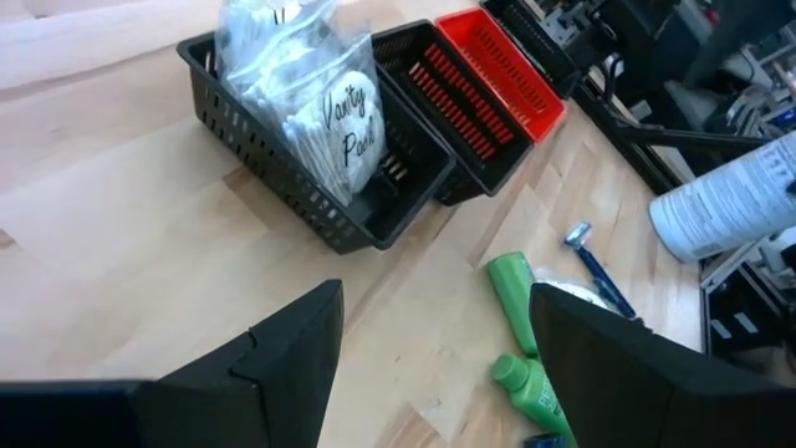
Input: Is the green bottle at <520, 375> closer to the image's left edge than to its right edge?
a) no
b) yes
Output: a)
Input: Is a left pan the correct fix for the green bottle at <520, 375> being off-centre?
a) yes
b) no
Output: b)
